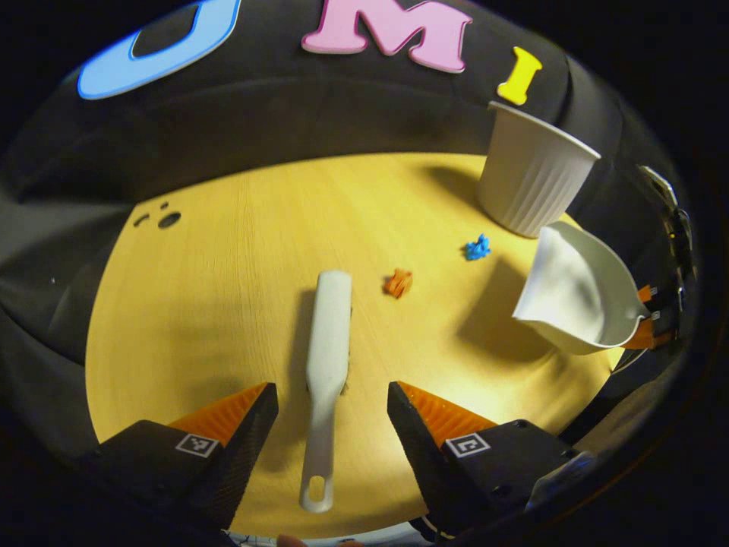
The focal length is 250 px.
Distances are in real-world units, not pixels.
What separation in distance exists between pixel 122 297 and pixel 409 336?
421 mm

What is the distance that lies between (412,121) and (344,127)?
164 mm

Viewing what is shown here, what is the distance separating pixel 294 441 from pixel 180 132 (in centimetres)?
54.3

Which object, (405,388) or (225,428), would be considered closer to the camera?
(225,428)

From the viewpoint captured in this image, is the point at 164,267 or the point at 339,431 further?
the point at 164,267

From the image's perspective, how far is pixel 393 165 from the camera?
49.6cm

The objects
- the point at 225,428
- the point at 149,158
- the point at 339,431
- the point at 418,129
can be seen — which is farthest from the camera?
the point at 418,129

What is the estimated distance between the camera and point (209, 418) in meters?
0.075

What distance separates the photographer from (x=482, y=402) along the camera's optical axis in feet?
0.705

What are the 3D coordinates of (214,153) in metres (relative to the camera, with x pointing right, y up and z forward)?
(-0.279, 0.271, 0.351)

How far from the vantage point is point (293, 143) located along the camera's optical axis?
0.413m

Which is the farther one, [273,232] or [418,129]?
[418,129]

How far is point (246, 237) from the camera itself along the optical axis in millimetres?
320

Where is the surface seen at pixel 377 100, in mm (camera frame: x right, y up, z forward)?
(45, 393, 372)

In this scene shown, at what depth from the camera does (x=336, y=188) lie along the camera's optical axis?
0.412 m

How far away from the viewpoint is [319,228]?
341 mm

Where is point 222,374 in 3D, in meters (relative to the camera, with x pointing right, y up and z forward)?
(-0.145, -0.123, 0.203)

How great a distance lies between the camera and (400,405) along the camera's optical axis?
0.374 feet

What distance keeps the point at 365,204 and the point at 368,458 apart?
0.395 metres

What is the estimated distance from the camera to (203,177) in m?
0.393

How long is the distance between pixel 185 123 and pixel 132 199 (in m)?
0.250

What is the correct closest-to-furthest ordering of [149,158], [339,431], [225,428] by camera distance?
[225,428] < [339,431] < [149,158]

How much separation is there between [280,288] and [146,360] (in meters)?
0.211
